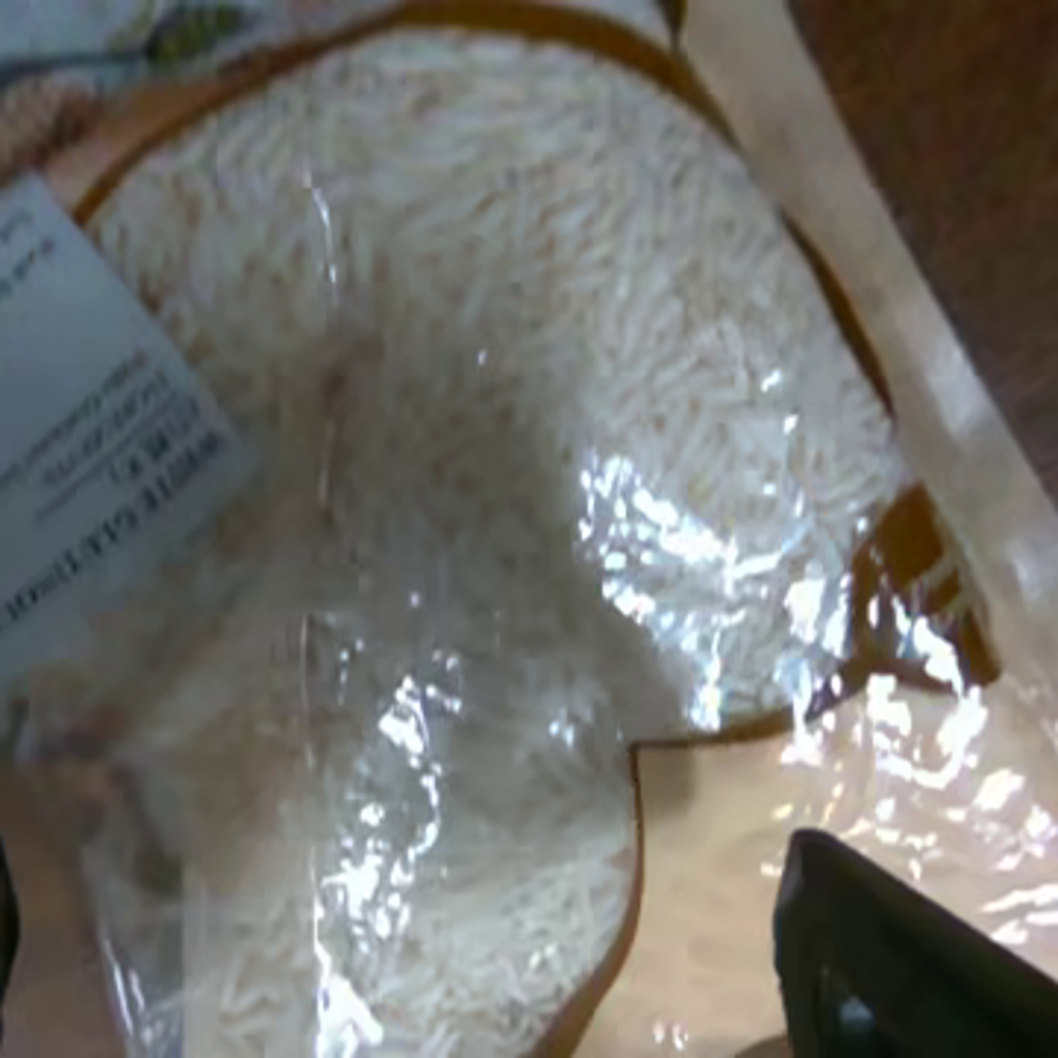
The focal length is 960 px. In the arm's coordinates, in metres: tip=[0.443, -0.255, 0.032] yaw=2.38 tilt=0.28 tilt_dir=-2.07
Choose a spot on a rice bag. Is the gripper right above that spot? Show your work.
Rice bag: at (465, 501)
Spot straight below the gripper: (417, 741)
Offset right in the image ≈ 0.007 m
Offset up in the image ≈ 0.037 m
Image right, in the arm's axes = (cos(yaw), sin(yaw)) = (cos(2.38), sin(2.38)) = (-0.724, 0.690)
Image up, in the arm's axes = (-sin(yaw), cos(yaw)) = (-0.690, -0.724)
Move = offset right × image right + offset up × image up = 0.007 × (-0.724, 0.690) + 0.037 × (-0.690, -0.724) = (-0.031, -0.022) m
Goal = tip + move = (0.443, -0.255) + (-0.031, -0.022) = (0.412, -0.277) m
Distance to move = √((-0.031)² + (-0.022)²) = 0.038 m
Lined up (within 0.02 m)? 0.038 ≥ 0.02, so no
